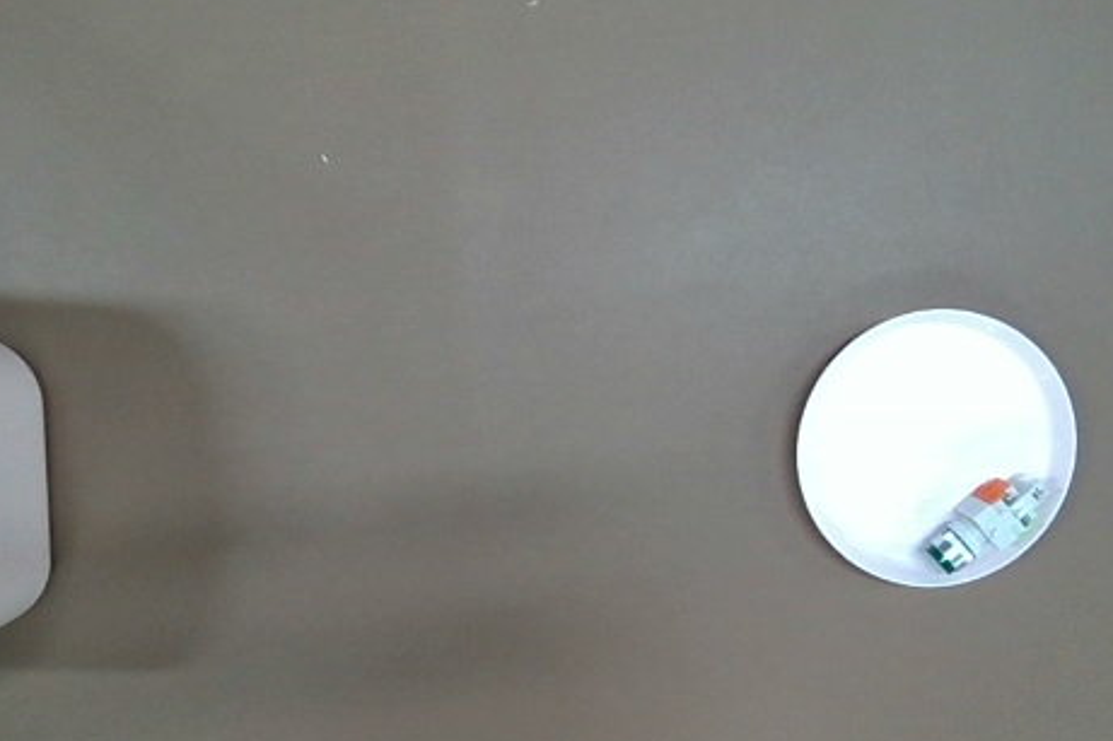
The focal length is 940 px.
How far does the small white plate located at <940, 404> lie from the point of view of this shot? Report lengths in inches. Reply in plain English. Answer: The camera sees the small white plate located at <940, 404> at a depth of 24.5 in.
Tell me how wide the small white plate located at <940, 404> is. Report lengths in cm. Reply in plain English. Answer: Measured across, the small white plate located at <940, 404> comes to 18.3 cm.
